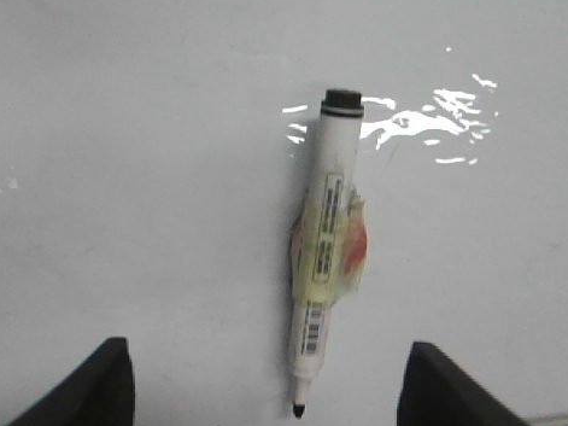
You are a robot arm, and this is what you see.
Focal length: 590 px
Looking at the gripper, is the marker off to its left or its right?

right

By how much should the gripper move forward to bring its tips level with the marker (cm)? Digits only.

10.3

